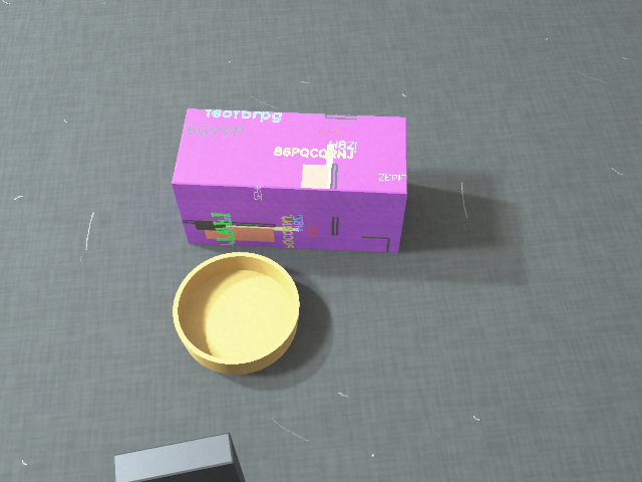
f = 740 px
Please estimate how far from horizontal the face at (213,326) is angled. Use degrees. about 0 degrees
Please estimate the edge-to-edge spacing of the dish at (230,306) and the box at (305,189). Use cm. about 1.8 centimetres
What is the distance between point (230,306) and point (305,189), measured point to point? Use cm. about 9.7 centimetres
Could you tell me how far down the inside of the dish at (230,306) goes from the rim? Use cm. about 1.6 centimetres
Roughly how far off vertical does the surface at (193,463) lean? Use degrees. about 89 degrees
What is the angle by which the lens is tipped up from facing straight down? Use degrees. about 33 degrees
